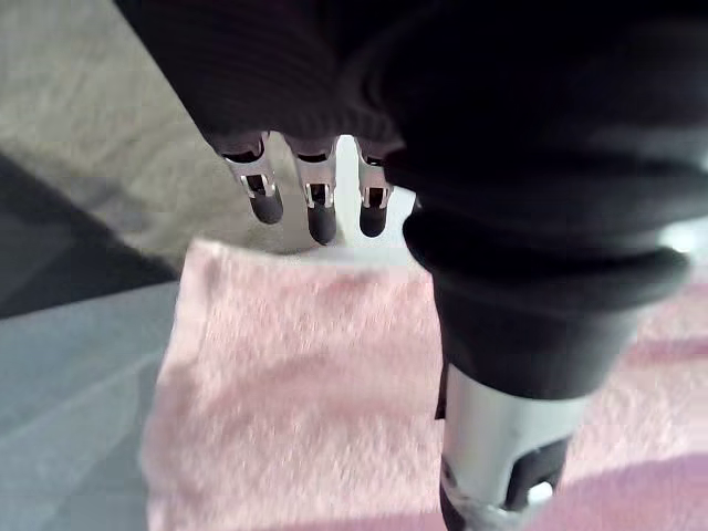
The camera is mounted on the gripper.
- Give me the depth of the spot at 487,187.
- From the lens, the spot at 487,187 is about 49 millimeters away.
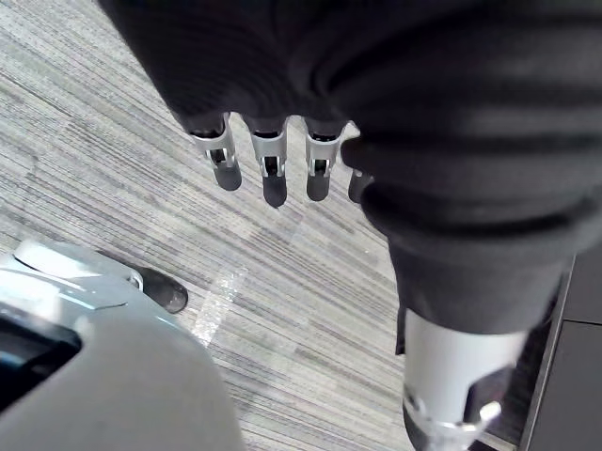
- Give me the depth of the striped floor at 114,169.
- From the lens, the striped floor at 114,169 is about 531 millimeters away.
